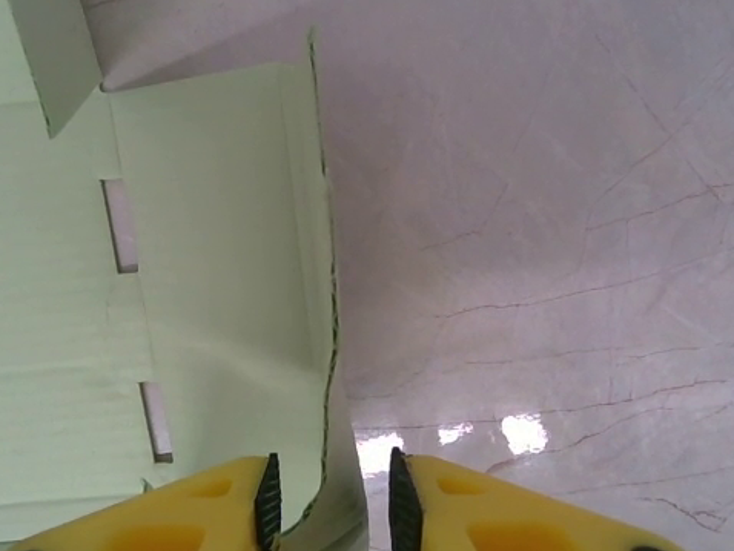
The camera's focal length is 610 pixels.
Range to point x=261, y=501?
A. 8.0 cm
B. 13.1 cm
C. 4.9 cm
A
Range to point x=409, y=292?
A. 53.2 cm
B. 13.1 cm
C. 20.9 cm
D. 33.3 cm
B
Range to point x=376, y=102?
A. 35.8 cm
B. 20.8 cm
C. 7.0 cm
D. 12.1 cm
D
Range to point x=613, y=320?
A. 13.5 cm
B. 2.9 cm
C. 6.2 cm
A
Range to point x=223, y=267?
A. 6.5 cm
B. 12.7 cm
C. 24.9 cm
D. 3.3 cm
B
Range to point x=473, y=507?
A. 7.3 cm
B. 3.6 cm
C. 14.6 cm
A
